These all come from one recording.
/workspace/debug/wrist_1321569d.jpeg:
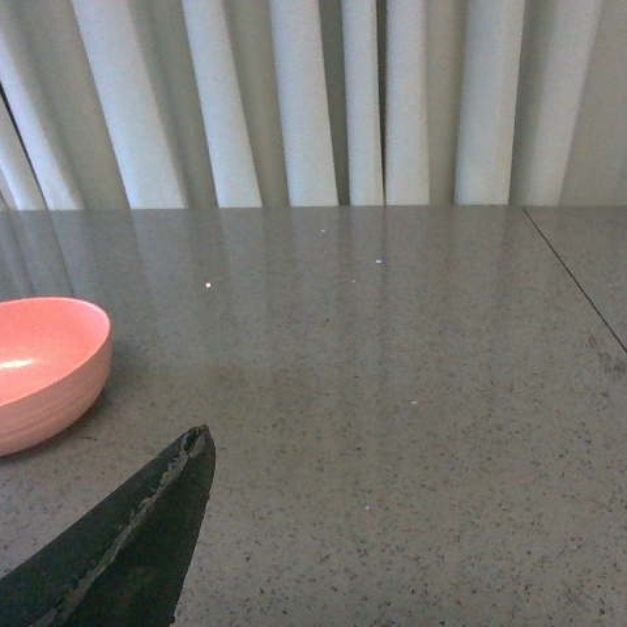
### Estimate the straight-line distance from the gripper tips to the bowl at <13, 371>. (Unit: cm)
37.9

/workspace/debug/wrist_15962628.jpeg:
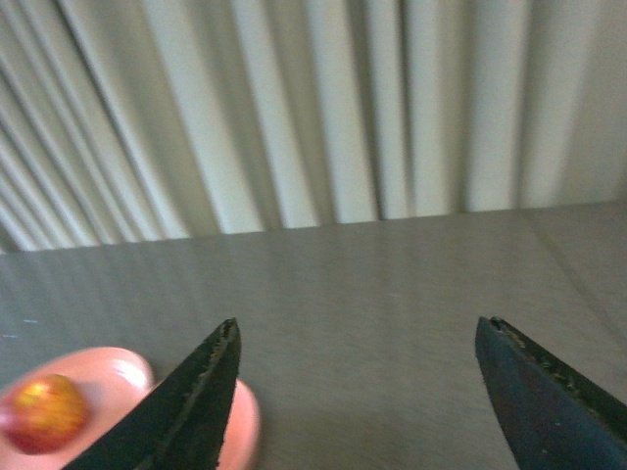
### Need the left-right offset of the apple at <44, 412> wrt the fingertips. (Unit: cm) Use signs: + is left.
27.9

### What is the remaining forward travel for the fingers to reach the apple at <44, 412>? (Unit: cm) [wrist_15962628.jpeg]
17.2

